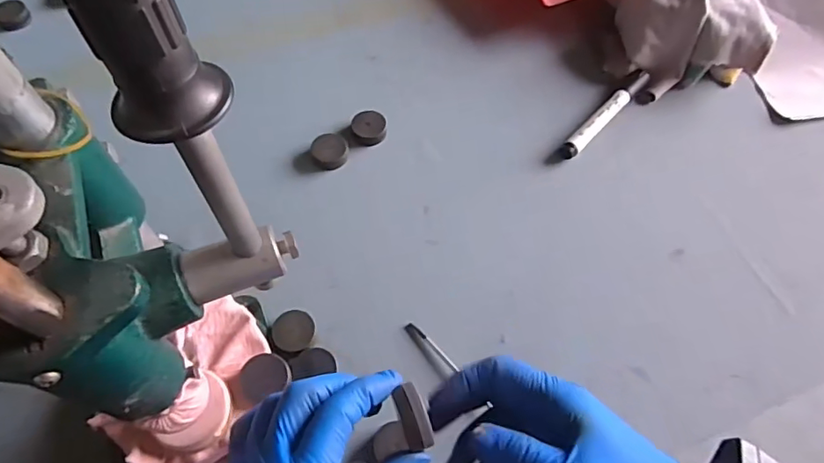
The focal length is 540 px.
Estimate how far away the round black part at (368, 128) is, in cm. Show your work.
Edges: (350, 127), (386, 127)
True span parallel to the image plane ~ 3.4 cm
Span in pixels = 386 - 350 = 36 px
Depth = focal length * true span / span in pixels = 540 * 3.4 / 36 = 51.0 cm
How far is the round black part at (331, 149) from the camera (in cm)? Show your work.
Edges: (309, 151), (349, 151)
True span parallel to the image plane ~ 3.7 cm
Span in pixels = 349 - 309 = 40 px
Depth = focal length * true span / span in pixels = 540 * 3.7 / 40 = 50.0 cm
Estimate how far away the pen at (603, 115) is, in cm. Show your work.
Edges: (561, 157), (646, 72)
True span parallel to the image plane ~ 11.8 cm
Span in pixels = sqrt((646 - 561)**2 + (157 - 72)**2) = 120 px
Depth = focal length * true span / span in pixels = 540 * 11.8 / 120 = 53.1 cm
